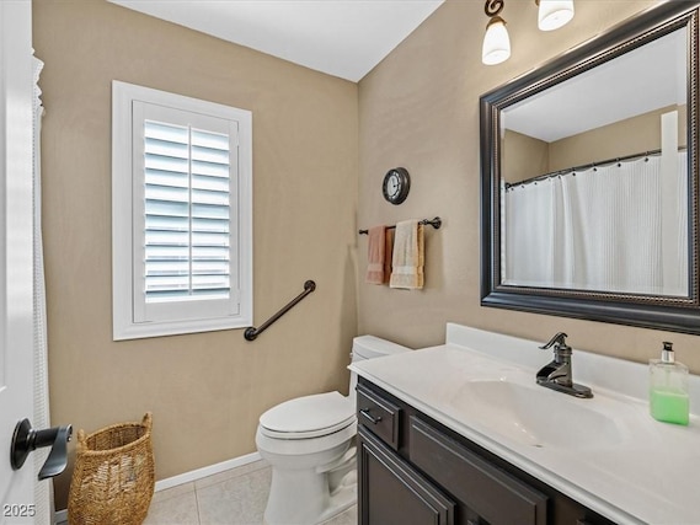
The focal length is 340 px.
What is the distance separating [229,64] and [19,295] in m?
1.91

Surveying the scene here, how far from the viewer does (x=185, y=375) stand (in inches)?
75.8

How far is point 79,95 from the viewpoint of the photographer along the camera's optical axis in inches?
66.1

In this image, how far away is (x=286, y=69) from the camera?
220 cm

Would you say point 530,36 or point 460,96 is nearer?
point 530,36

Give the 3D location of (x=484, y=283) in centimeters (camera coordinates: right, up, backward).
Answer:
(57, -9, -142)

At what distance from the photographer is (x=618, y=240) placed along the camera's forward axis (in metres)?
1.01

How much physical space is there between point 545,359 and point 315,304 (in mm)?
1456

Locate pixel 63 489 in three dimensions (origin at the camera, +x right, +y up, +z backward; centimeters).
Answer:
(-136, -108, -165)

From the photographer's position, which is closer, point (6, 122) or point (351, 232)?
point (6, 122)

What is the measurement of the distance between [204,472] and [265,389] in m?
0.53

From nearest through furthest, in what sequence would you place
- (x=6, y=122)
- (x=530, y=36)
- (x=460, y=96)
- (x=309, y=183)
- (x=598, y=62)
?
(x=6, y=122), (x=598, y=62), (x=530, y=36), (x=460, y=96), (x=309, y=183)

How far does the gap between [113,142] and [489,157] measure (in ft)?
5.92

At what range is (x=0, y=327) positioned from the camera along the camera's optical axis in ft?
1.73

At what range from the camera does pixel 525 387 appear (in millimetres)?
1063

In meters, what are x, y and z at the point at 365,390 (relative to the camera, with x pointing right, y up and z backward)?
(0.06, -0.47, -1.24)

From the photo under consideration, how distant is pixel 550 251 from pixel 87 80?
2233 mm

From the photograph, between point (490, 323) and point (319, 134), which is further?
point (319, 134)

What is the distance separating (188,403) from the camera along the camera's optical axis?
1931 mm

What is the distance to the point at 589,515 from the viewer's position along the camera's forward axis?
1.94 ft

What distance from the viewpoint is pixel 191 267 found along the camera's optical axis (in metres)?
1.91

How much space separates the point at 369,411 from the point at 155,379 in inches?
50.7

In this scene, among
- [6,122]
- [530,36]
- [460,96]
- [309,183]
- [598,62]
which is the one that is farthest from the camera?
[309,183]
